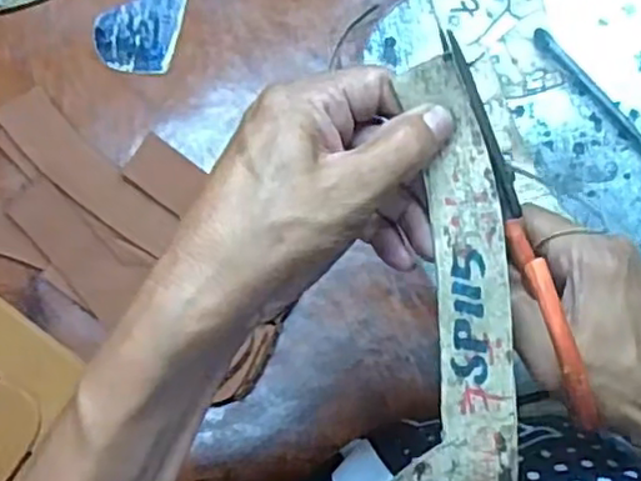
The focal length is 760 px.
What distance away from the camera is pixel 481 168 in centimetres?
31.2

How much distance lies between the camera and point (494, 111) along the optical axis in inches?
20.12

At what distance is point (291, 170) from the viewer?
10.78 inches

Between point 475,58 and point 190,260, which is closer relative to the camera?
point 190,260

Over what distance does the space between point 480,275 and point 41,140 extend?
324 millimetres

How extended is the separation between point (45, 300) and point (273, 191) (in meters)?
0.274

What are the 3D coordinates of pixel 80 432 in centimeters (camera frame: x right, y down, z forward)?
(-8.1, 6.6, 27.2)

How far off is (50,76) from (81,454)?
32.5cm

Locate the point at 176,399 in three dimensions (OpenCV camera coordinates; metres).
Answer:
(-0.050, 0.057, 0.281)

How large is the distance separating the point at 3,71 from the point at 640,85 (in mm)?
424

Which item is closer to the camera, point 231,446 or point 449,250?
point 449,250

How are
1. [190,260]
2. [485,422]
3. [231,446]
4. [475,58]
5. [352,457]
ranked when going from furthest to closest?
1. [475,58]
2. [231,446]
3. [352,457]
4. [485,422]
5. [190,260]

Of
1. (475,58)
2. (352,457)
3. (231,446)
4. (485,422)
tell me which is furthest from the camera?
(475,58)

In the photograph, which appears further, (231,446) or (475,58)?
(475,58)

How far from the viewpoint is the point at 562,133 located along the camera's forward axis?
505mm

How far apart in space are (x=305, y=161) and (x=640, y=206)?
0.306 meters

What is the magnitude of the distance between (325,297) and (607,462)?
0.682 ft

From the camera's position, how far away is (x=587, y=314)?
0.318 meters

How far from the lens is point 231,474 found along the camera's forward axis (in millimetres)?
467

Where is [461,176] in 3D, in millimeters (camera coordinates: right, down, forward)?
(59, -26, 313)

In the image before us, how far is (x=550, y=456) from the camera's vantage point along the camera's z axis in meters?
0.351

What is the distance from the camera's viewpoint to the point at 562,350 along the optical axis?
0.980 ft

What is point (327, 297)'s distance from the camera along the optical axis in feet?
1.620
